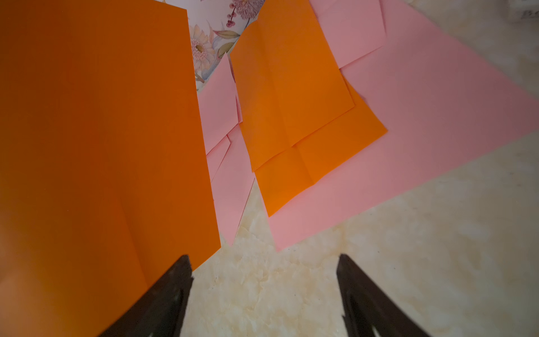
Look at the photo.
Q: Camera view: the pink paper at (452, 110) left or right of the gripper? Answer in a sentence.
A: The pink paper at (452, 110) is positioned to the gripper's right.
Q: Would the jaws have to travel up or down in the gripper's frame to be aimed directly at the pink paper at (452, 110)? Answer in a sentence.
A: In gripper coordinates, pointing straight at the pink paper at (452, 110) requires the gripper to move up.
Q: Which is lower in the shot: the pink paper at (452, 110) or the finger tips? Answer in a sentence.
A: In the shot, the finger tips appear lower than the pink paper at (452, 110).
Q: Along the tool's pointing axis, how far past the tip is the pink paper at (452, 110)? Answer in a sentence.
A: To be level with the pink paper at (452, 110), the gripper must still advance 109mm.
